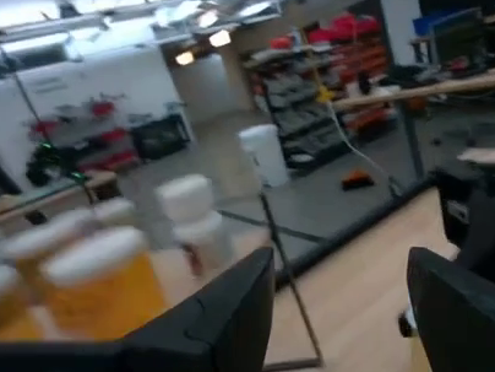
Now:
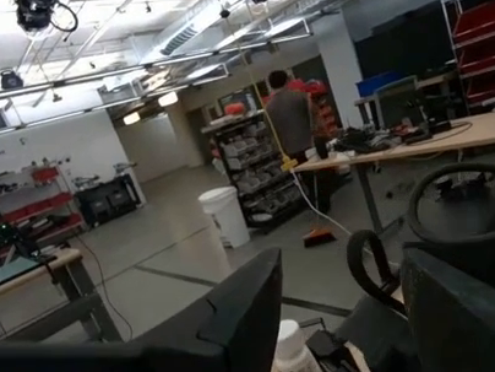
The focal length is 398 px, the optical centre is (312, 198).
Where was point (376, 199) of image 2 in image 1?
[421, 145]
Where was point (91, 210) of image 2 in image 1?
[143, 146]
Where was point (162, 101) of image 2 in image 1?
[214, 40]
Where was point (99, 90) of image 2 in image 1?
[153, 26]
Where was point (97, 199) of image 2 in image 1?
[149, 136]
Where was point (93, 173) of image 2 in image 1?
[146, 111]
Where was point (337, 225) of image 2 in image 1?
[377, 168]
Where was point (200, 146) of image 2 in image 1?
[250, 90]
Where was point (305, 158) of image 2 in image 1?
[345, 93]
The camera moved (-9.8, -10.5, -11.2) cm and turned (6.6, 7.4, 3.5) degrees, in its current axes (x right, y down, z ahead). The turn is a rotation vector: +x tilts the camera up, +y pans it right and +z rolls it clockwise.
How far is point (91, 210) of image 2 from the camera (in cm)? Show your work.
In image 1: (143, 146)
Lens distortion: small
Corrected for the turn = (143, 146) rotated by (-6.6, -7.4, -3.5) degrees = (78, 203)
Parallax in x = 78 - 91 = -13 px
Pixels from centre = 78 - 312 = -234 px
Depth = (focal length × move right - pixels from centre × move ahead) / parallax = (398 × (-9.8) - (-234) × (-11.2)) / (-13) = (-3900.4 - 2620.8) / (-13) = -6521.2 / (-13) = 501.6 cm
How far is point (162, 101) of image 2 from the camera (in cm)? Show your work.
In image 1: (214, 40)
Lens distortion: small
Corrected for the turn = (214, 40) rotated by (-6.6, -7.4, -3.5) degrees = (154, 93)
Parallax in x = 154 - 162 = -8 px, too small to triangulate
Depth ≈ 530.8 cm
